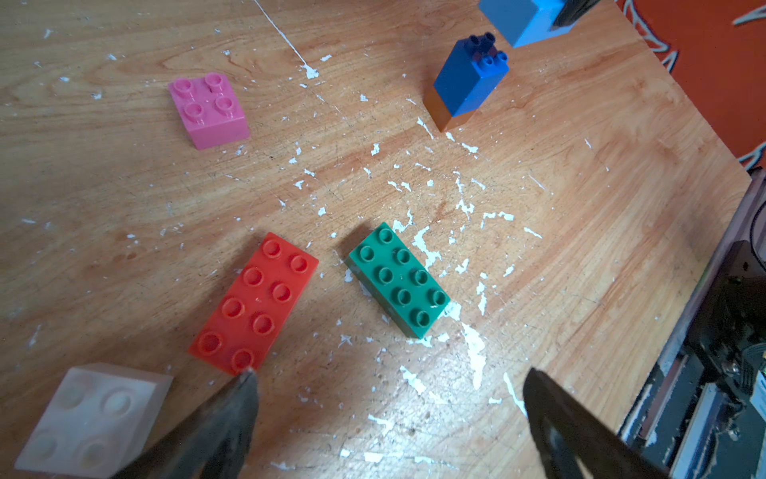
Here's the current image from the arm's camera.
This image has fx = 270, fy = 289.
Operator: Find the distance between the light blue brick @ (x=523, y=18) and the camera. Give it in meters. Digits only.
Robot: 0.136
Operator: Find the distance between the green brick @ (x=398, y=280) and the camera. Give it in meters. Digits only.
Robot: 0.163
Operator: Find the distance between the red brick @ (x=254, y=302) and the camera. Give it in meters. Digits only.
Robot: 0.137
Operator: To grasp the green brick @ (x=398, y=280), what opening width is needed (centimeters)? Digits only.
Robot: 3.5
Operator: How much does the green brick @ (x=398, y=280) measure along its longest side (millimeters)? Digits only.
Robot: 62
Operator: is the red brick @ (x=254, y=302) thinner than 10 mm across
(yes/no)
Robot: No.
